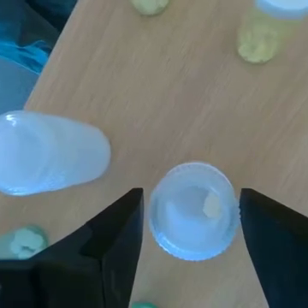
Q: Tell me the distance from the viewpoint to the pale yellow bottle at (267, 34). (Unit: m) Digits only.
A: 0.138
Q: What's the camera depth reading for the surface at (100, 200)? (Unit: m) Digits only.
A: 0.159
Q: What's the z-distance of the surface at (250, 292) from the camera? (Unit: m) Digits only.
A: 0.145
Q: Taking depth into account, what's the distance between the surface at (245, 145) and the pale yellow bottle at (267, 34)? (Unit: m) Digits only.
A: 0.058
